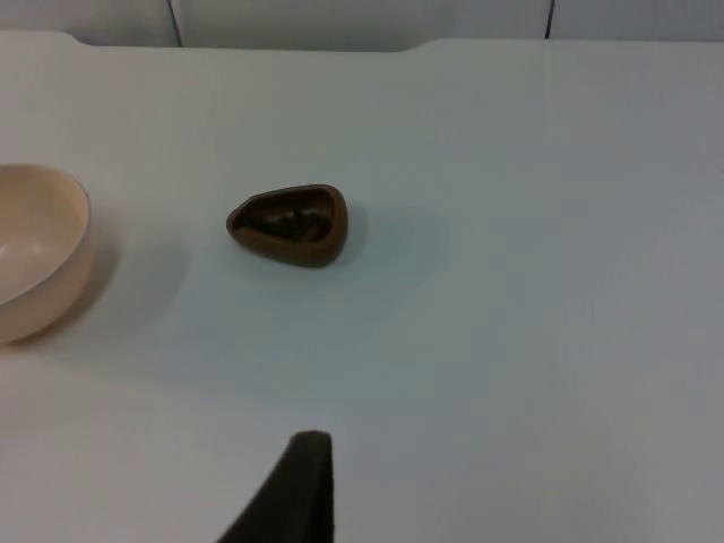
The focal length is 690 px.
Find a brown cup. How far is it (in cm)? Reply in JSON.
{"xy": [289, 224], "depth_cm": 54.9}
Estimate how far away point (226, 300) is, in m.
0.51
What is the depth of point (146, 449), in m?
0.44
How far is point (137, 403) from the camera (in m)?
0.46
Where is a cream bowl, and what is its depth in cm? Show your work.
Position in the image: (36, 256)
Opposite edges: (48, 167), (48, 326)
Span in pixels = 326 - 167 = 159 px
Real span ≈ 11.9 cm
Depth = focal length × real span / span in pixels = 690 × 11.9 / 159 = 51.6 cm
